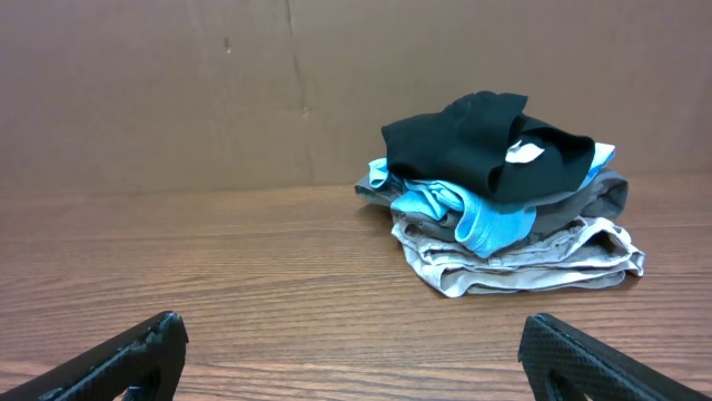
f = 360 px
(1) What size is the dark cloth at (446,145) along its longest edge?
Solution: 20.9 centimeters
(2) please estimate depth for the dark cloth at (446,145)
Solution: 38.1 centimeters
